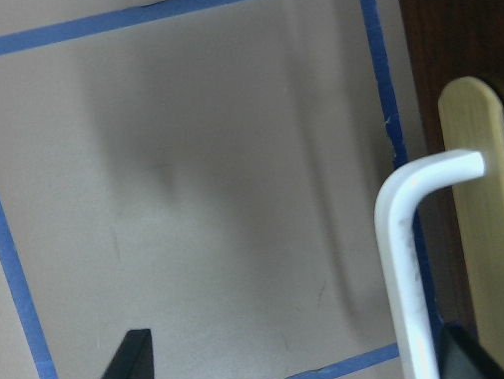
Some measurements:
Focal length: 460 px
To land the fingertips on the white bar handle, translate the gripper 46 mm right, 54 mm up and 10 mm forward.
